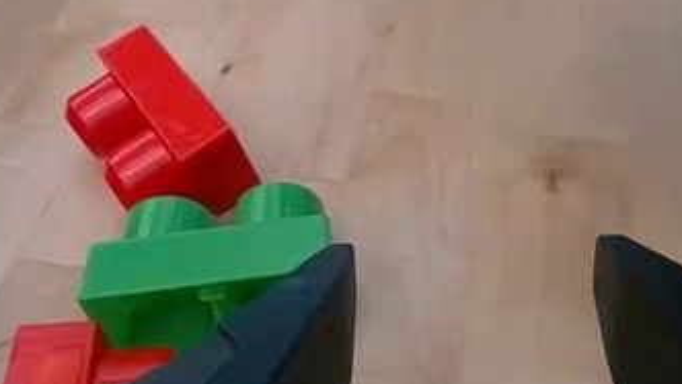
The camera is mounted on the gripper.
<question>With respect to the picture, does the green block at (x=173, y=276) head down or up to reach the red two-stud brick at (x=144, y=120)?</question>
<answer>up</answer>
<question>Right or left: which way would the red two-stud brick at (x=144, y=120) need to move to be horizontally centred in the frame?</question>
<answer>right</answer>
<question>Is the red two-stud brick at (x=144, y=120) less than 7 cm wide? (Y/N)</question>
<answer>Y</answer>
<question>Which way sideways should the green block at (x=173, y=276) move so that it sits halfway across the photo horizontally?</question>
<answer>right</answer>
